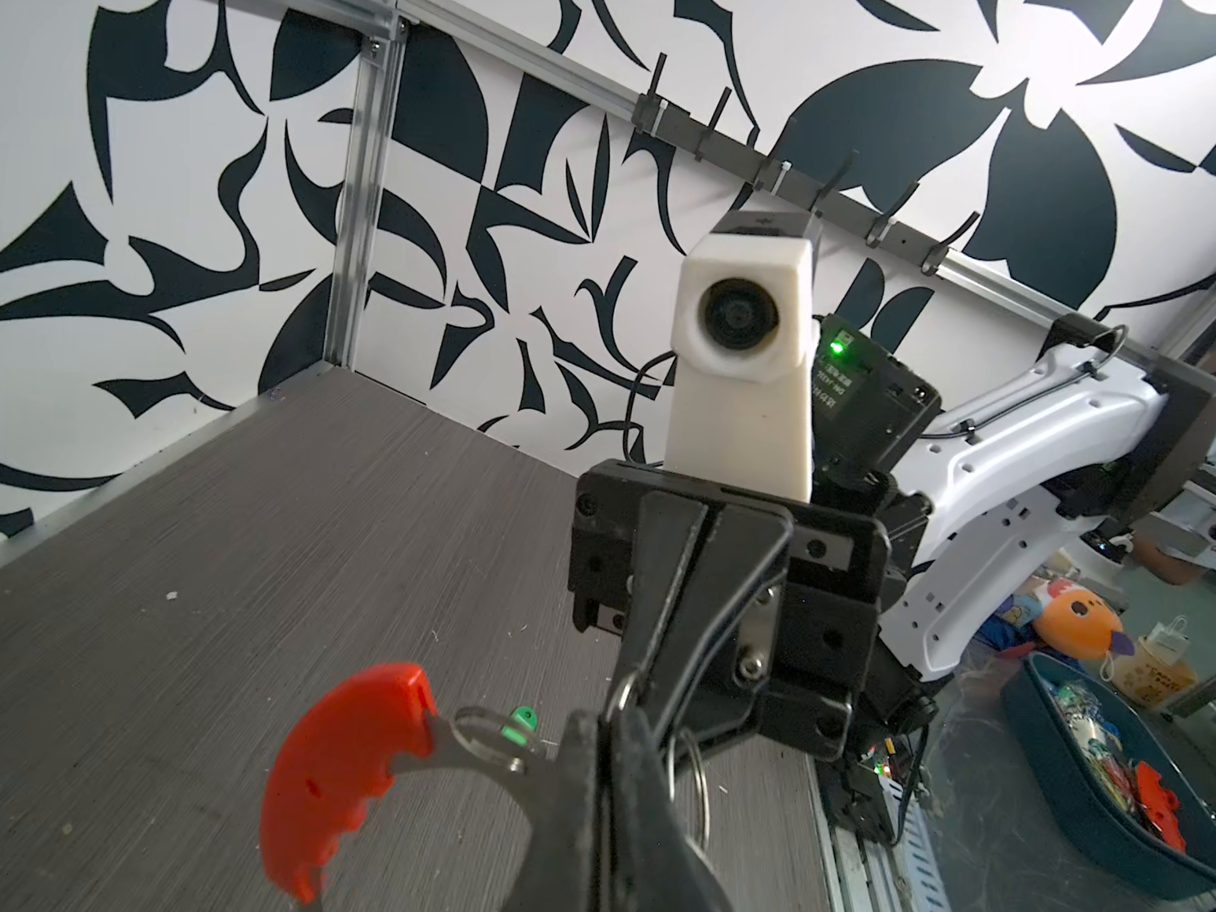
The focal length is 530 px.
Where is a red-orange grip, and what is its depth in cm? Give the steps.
Pixel: (365, 723)
Edge pixels: (291, 731), (374, 797)
Apparent size = √((374 − 291)² + (797 − 731)²) = 106 px
Real size ≈ 2.5 cm
Depth = focal length × real size ÷ apparent size = 530 × 2.5 ÷ 106 = 12.5 cm
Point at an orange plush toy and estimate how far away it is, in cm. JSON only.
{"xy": [1078, 625], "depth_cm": 81.1}
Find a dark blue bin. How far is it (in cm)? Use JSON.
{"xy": [1172, 873], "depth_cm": 55.7}
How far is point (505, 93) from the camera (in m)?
0.646
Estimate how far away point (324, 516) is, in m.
0.552
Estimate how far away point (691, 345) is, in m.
0.146
